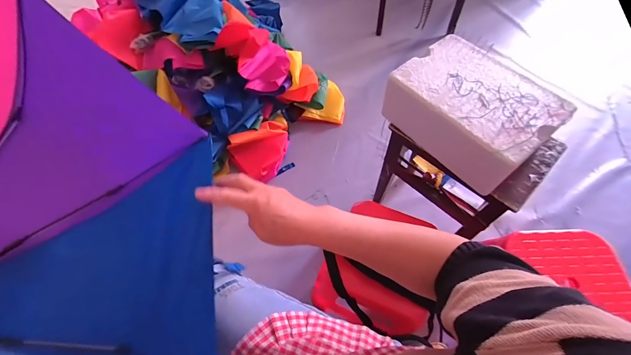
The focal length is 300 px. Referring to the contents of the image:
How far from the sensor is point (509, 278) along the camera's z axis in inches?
11.45

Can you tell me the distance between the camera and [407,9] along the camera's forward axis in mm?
1315

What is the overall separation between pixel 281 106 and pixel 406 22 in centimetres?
71.2

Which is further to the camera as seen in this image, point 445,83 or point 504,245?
point 504,245

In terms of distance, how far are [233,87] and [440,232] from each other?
2.946 ft

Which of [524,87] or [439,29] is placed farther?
[439,29]

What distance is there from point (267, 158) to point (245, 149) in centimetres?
8.7

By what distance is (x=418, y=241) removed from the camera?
1.221 feet

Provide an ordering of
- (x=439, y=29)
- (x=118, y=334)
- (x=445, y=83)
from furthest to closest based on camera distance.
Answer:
(x=439, y=29), (x=445, y=83), (x=118, y=334)

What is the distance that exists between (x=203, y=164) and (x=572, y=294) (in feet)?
1.379

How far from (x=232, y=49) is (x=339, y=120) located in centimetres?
46.2

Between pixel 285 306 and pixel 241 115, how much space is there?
73.4cm

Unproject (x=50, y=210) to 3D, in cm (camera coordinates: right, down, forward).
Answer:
(-47.4, 5.8, 54.0)

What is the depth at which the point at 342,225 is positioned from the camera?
0.375 meters

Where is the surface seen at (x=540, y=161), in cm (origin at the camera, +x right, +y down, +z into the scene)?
(47.5, -3.4, 63.8)

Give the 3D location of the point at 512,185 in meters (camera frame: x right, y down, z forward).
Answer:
(0.394, 0.015, 0.604)

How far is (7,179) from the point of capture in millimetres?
503

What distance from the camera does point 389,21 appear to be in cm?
137.2

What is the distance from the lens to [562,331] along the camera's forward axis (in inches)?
7.88

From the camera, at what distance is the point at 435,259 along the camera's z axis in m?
0.377

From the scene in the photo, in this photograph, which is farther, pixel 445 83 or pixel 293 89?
pixel 293 89

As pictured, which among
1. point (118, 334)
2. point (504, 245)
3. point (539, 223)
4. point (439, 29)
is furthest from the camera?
point (439, 29)

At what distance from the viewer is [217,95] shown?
1030 mm
